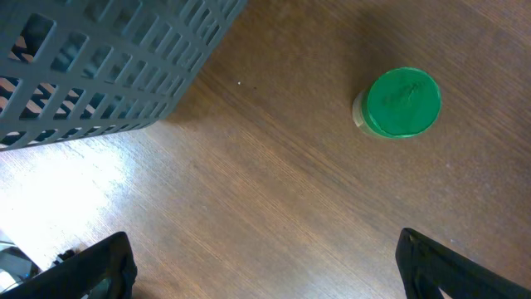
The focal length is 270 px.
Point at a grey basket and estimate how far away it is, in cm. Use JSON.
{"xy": [102, 61], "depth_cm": 18.3}
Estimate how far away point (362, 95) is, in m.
0.292
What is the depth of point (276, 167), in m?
0.358
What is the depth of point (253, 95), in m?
0.359
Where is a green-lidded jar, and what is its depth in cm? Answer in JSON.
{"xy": [397, 107], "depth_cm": 25.2}
